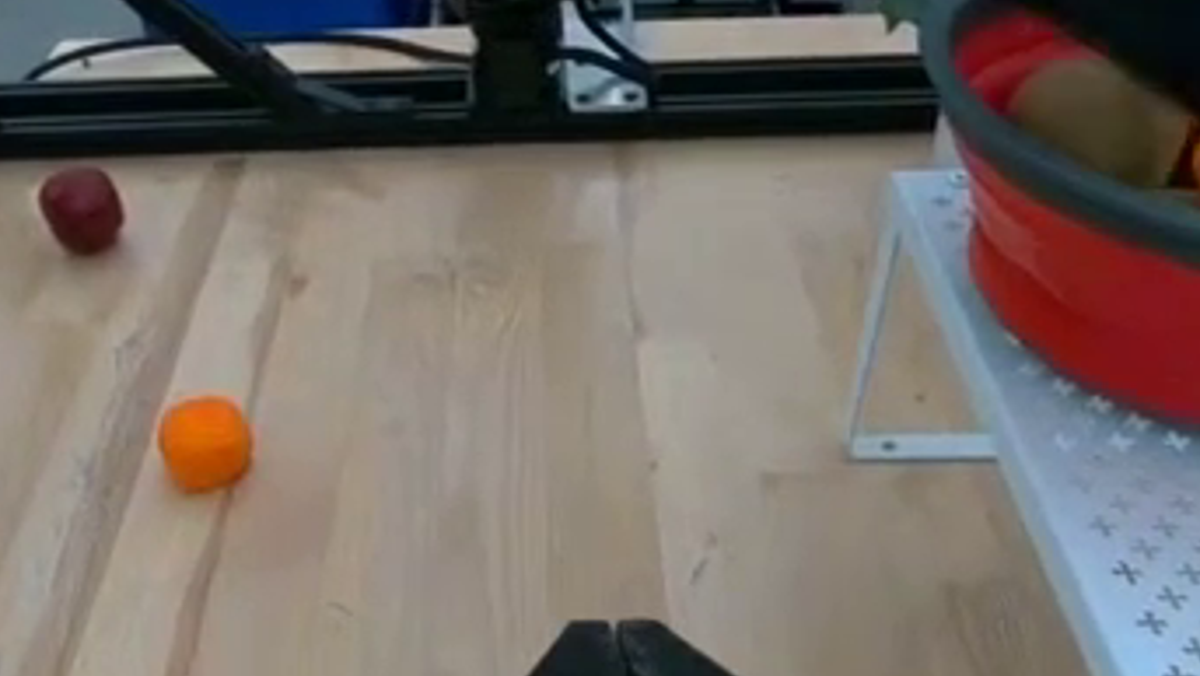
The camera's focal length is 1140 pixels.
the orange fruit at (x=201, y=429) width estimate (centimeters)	4
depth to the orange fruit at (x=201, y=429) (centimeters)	50
